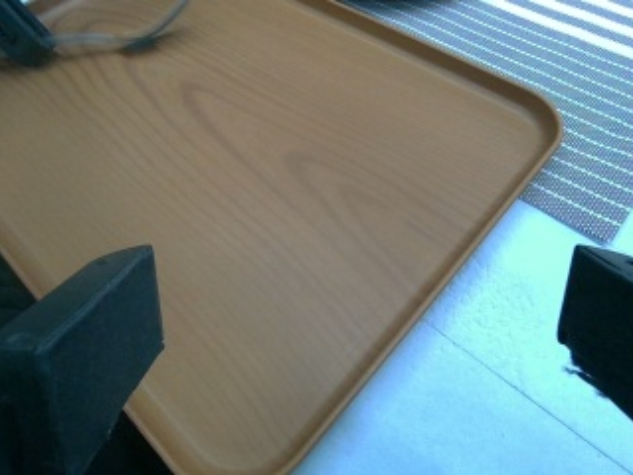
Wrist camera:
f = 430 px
Prompt: From where this photo was taken, how far away is the surface at [469, 155]? Give it in millimetres. Number only.
Response: 241

Prompt: From where this photo was taken, how far away is the surface at [608, 187]? Give it in millimetres. Number only.
Response: 229

Prompt: From where this photo was taken, how far away is the surface at [311, 335]? Give it in millimetres. Number only.
Response: 192

Prompt: From where this photo was taken, how far away is the surface at [256, 335]? Give it in millimetres. Number only.
Response: 193

Prompt: From where this photo was taken, how far away is the surface at [333, 177]? Give it in millimetres. Number only.
Response: 238

Prompt: From where this photo was taken, how far away is the surface at [256, 30]? Give it in millimetres. Number only.
Response: 314

